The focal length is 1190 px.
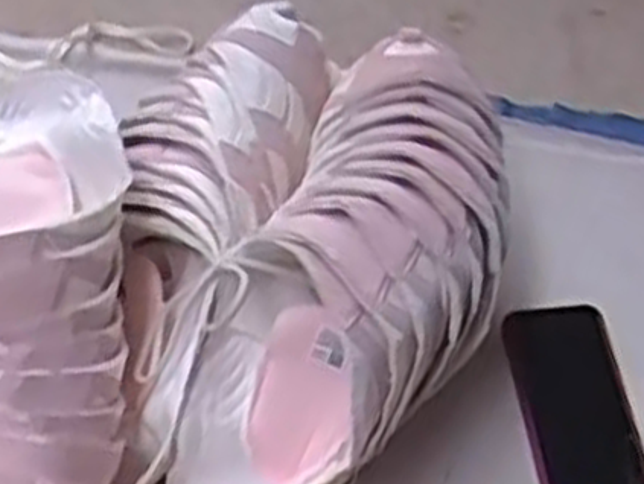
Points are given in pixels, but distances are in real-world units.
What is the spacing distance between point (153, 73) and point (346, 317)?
16.81 inches

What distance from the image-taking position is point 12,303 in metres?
0.755

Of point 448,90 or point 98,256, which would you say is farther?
point 448,90

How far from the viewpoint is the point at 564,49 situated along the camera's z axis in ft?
3.985

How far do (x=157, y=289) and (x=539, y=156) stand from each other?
16.12 inches

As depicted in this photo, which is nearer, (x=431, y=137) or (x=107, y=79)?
(x=431, y=137)

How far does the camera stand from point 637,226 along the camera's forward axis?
106.6 cm

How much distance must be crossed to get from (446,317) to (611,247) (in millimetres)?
319

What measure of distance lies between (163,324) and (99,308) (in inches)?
2.50

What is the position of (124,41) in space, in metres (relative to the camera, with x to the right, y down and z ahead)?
(-0.186, -0.189, 1.128)

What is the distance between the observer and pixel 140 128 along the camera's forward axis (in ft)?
3.019

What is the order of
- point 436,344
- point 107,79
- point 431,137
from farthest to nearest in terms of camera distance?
1. point 107,79
2. point 431,137
3. point 436,344

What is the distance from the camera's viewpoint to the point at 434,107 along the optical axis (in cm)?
88.5

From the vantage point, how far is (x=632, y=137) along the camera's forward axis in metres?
1.100

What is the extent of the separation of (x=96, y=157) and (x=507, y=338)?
34.4 centimetres

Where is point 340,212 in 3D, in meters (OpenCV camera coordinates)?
(0.012, -0.020, 0.793)

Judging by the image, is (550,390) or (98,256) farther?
(550,390)

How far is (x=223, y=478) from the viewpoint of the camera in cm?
81.1

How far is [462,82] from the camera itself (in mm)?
917

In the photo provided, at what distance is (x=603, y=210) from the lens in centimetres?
107.2

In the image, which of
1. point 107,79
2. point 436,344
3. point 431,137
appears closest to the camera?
point 436,344

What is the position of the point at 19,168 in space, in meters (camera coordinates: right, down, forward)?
(-0.211, -0.052, 0.847)

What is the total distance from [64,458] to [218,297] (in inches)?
5.80
